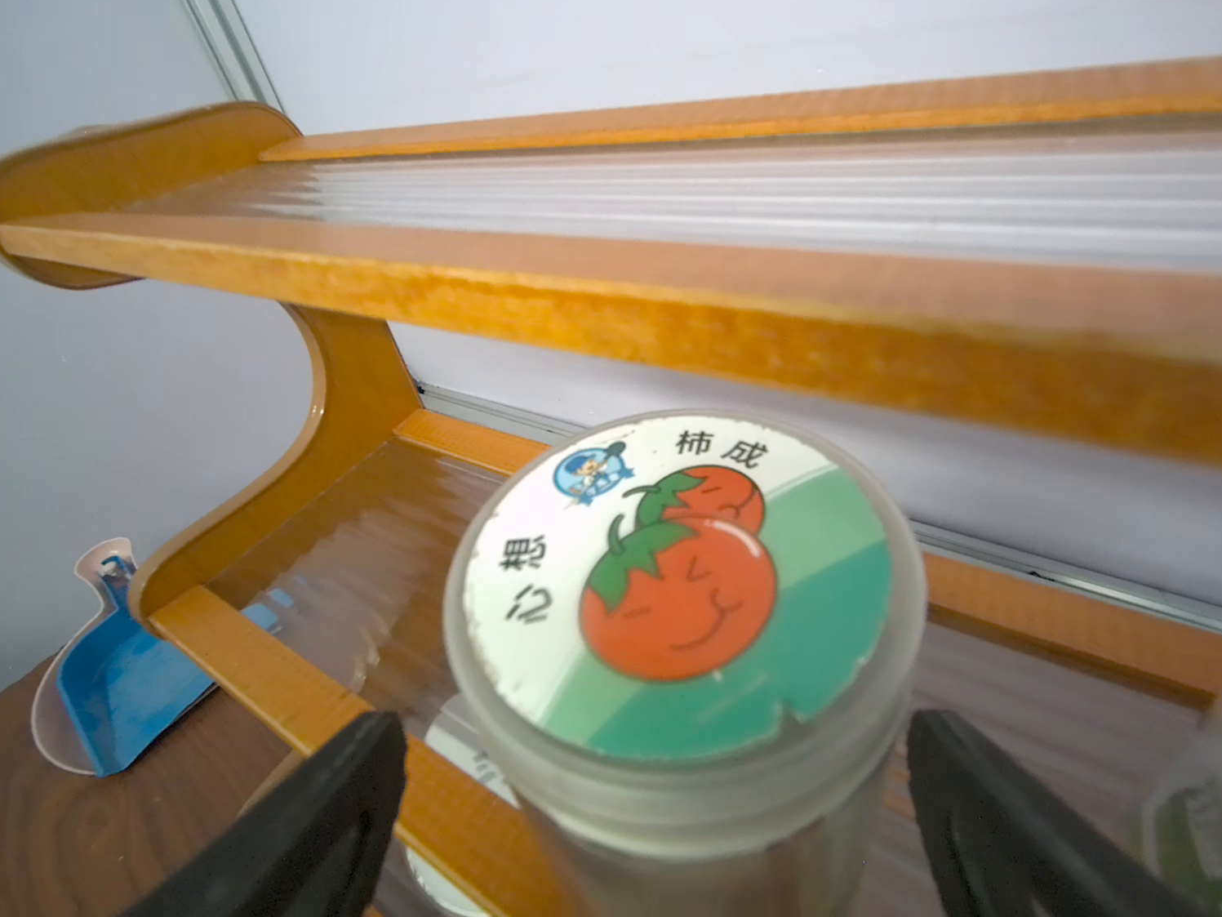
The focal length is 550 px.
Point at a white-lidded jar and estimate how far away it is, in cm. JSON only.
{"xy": [686, 595], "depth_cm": 9.7}
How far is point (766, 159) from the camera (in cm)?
12.9
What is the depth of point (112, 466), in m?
0.490
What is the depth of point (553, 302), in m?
0.082
